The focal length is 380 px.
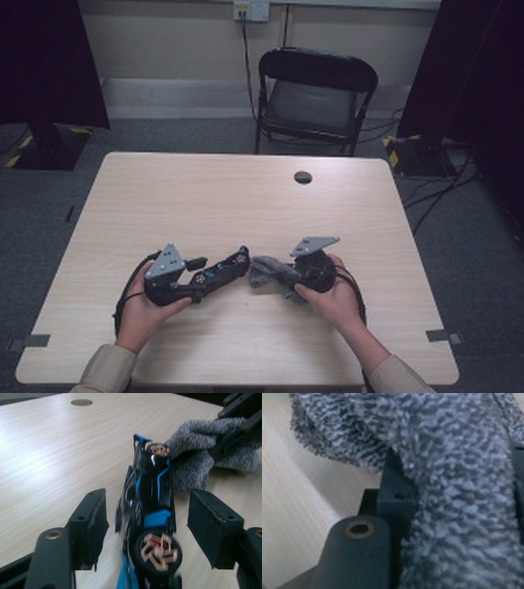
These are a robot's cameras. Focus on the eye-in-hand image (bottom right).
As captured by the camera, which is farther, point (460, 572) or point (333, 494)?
point (333, 494)

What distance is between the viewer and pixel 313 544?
142mm

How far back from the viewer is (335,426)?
11.3 centimetres

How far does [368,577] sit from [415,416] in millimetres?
40

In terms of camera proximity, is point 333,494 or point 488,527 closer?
point 488,527

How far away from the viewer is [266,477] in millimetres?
155

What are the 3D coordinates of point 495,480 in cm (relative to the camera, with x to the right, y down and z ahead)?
(2.2, -0.2, 8.0)

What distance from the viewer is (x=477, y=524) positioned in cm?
7.5

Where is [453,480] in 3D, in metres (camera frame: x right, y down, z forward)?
(0.013, -0.002, 0.079)

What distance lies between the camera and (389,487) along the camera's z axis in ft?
0.273

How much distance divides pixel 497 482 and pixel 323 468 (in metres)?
0.089

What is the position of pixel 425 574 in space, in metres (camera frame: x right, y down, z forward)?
(0.006, 0.016, 0.074)

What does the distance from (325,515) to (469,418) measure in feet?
0.257

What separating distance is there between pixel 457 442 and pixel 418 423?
10mm

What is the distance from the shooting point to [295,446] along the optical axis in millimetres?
159

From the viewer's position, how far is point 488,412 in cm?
8.7

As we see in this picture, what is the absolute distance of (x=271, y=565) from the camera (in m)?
0.141

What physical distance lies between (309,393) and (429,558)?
0.074 metres

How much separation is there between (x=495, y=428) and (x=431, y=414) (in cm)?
1.6

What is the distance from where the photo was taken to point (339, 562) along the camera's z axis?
0.065 metres
